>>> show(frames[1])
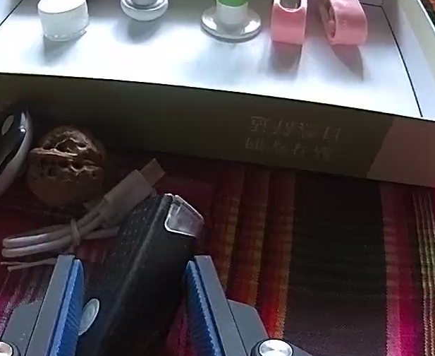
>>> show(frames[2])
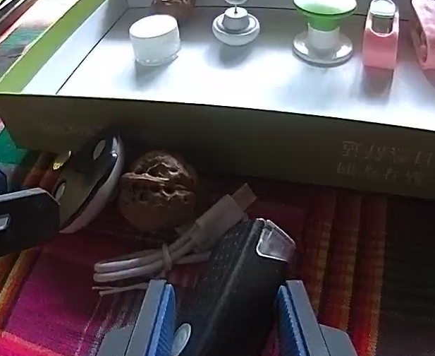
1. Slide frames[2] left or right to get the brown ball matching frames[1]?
left
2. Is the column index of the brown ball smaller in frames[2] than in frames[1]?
no
